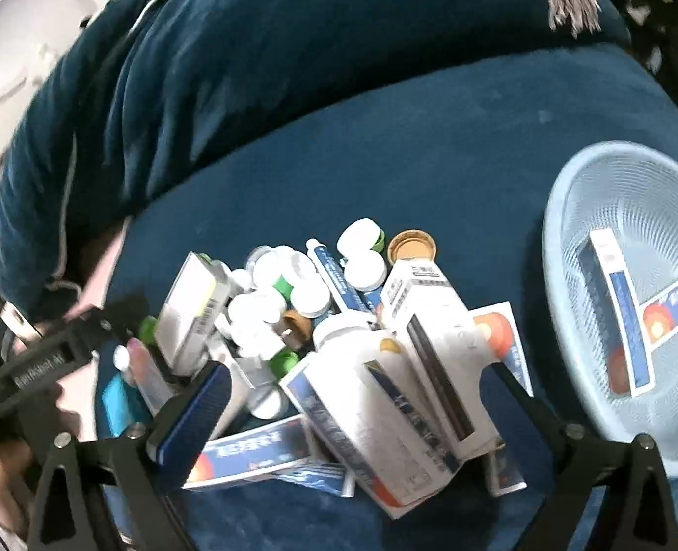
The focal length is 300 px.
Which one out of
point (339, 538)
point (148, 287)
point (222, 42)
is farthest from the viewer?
point (148, 287)

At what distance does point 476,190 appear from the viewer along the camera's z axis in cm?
26.7

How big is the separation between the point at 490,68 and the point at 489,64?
1.3cm

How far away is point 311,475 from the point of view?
0.644 ft

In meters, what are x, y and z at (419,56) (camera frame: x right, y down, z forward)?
(0.110, -0.316, 0.338)

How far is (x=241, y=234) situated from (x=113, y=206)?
0.30 m

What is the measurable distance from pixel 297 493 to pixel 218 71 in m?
0.47

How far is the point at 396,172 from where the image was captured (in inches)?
11.96

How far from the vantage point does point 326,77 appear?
0.35 meters

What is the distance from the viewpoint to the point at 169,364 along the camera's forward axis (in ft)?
0.82

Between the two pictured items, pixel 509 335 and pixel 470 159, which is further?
pixel 470 159

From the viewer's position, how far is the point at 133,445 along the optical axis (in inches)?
2.68

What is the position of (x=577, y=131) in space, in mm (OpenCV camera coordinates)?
(298, -187, 259)

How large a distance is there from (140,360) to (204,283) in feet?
0.42

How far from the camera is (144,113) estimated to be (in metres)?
0.31

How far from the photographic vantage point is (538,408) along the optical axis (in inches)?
2.81

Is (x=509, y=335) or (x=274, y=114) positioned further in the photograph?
(x=274, y=114)

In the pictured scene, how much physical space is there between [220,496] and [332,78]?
1.660 ft

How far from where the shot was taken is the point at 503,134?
28.7 centimetres

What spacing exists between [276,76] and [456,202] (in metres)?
0.28

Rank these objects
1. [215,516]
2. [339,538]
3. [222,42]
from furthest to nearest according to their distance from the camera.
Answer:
1. [222,42]
2. [215,516]
3. [339,538]

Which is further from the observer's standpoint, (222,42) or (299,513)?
(222,42)

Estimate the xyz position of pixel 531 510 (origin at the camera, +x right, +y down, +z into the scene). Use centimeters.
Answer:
(13.6, 16.8, 13.2)
